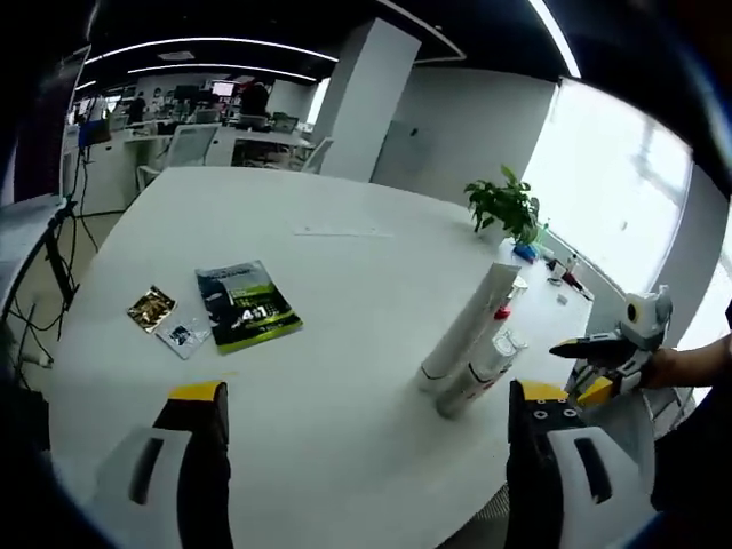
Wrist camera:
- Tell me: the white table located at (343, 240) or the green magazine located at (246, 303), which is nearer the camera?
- The green magazine
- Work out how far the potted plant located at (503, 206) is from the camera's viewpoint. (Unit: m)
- 0.886m
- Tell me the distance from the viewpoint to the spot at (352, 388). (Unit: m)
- 0.257m
